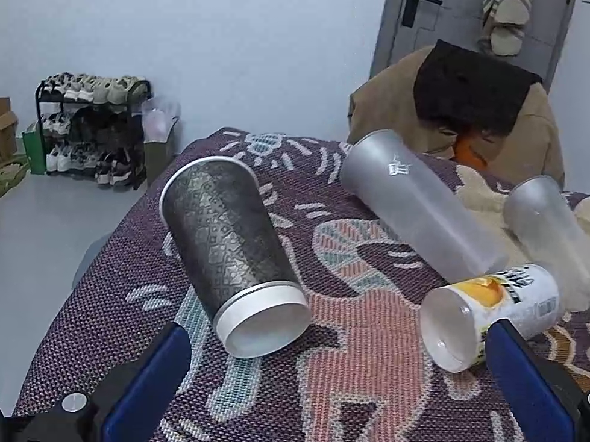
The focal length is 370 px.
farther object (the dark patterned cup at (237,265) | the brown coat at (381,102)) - the brown coat
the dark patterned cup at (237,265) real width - 6.8 centimetres
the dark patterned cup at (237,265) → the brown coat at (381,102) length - 83.9 centimetres
